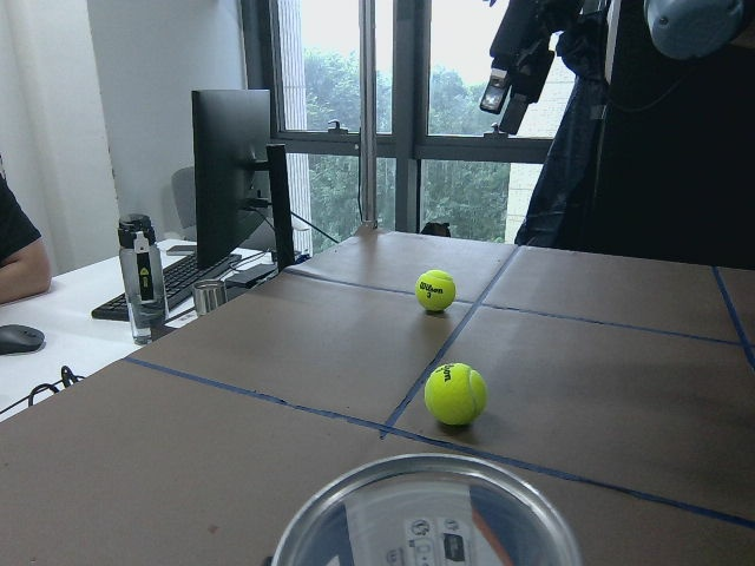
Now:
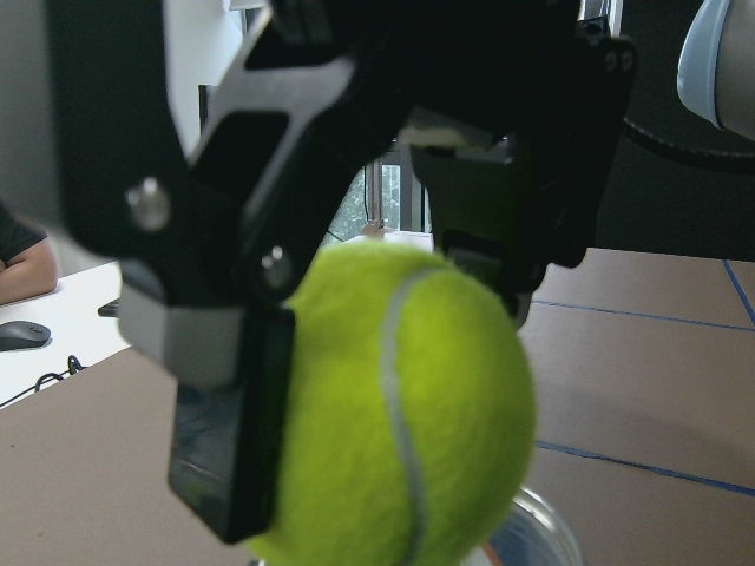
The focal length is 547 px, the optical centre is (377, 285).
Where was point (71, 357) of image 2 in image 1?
[64, 368]
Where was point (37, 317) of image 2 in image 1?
[30, 320]
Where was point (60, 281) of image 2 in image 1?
[54, 280]
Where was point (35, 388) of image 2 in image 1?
[29, 399]
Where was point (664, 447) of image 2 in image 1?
[645, 469]
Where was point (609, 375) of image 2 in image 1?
[595, 392]
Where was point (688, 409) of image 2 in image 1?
[670, 429]
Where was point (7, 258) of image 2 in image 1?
[3, 257]
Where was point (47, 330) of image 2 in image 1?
[41, 334]
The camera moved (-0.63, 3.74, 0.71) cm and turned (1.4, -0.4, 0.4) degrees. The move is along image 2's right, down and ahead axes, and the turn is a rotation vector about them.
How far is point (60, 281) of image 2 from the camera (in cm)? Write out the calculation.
Same point in image 1: (54, 280)
Lens distortion: small
Without the rotation = (54, 280) rotated by (-1.4, 0.4, -0.4) degrees = (59, 296)
Parallax in y = 296 - 281 = 15 px
Pixels from centre = 296 - 285 = 11 px
Depth = (focal length * move down - pixels from centre * move ahead) / parallax = (547 * 3.74 - 11 * 0.71) / 15 = (2045.78 - 7.81) / 15 = 2037.97 / 15 = 135.9 cm
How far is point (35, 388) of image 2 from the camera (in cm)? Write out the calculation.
Same point in image 1: (29, 399)
Lens distortion: small
Without the rotation = (29, 399) rotated by (-1.4, 0.4, -0.4) degrees = (33, 415)
Parallax in y = 415 - 388 = 27 px
Pixels from centre = 415 - 285 = 130 px
Depth = (focal length * move down - pixels from centre * move ahead) / parallax = (547 * 3.74 - 130 * 0.71) / 27 = (2045.78 - 92.3) / 27 = 1953.48 / 27 = 72.4 cm
